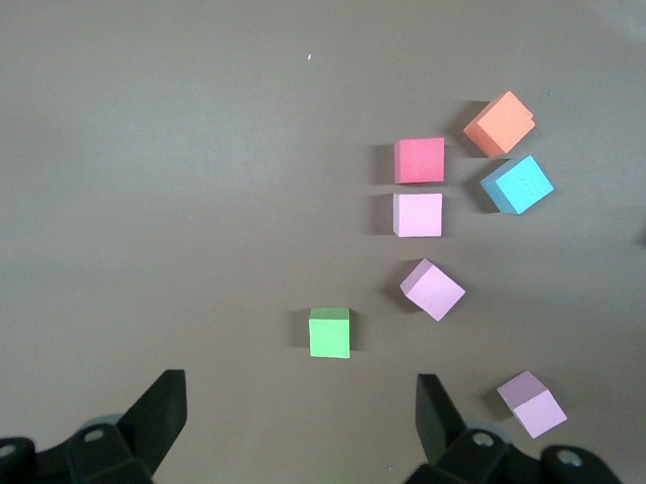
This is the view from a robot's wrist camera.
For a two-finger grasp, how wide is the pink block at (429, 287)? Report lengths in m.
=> Best guess: 0.076 metres.
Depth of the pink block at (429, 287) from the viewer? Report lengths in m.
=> Roughly 0.564 metres.
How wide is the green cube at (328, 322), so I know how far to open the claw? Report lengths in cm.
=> Something like 5.8 centimetres.
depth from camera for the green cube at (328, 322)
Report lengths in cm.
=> Estimated at 57.6 centimetres.
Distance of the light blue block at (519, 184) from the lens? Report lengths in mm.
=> 535 millimetres, roughly.
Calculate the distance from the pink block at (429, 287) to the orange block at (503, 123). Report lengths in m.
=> About 0.246 metres.
